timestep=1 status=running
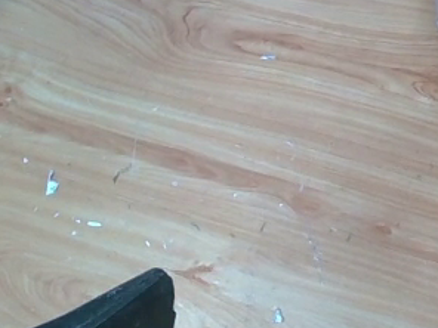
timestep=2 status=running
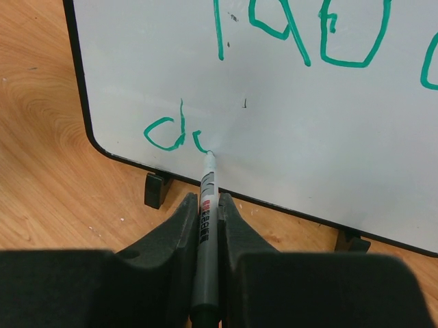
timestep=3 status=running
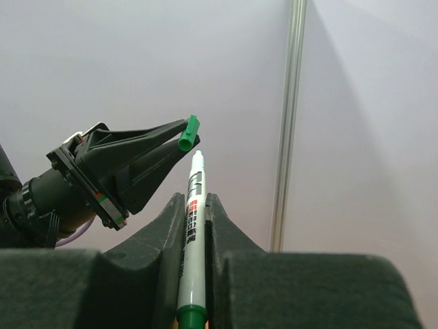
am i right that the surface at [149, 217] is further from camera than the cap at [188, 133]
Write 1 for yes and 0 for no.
1
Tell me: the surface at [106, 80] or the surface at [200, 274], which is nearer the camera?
The surface at [200, 274]
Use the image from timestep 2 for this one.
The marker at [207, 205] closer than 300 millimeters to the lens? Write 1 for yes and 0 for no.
1
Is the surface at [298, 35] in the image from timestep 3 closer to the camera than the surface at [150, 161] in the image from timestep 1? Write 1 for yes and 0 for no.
0
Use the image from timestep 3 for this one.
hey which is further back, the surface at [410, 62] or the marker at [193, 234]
The surface at [410, 62]
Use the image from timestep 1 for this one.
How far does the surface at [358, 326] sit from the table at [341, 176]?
92 millimeters
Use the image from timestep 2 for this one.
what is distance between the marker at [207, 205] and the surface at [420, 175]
148 millimeters
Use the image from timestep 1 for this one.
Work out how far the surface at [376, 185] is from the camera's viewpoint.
368 millimeters
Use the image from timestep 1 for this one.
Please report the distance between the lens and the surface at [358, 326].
337 millimeters
